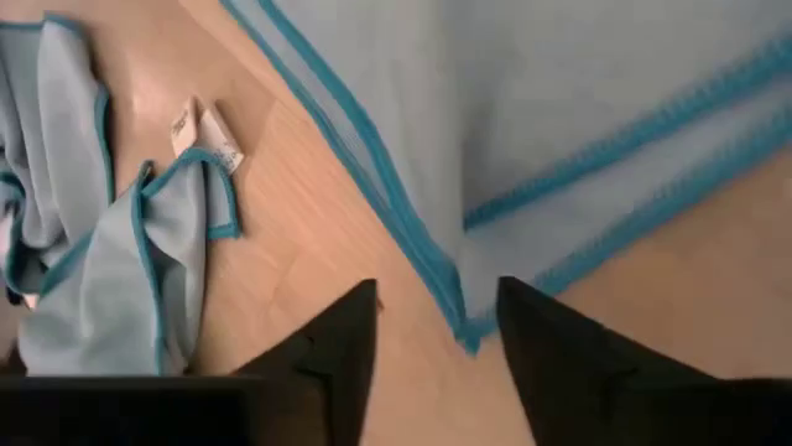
[request] After a vertical flip of this frame, where would the small white tag located at (x=182, y=128) appear: right or left?
A) right
B) left
[reply] B
[request] With columns numbered from the right edge, is the column shift that would bring the small white tag located at (x=182, y=128) to the centre positive or negative?
A) positive
B) negative
[reply] B
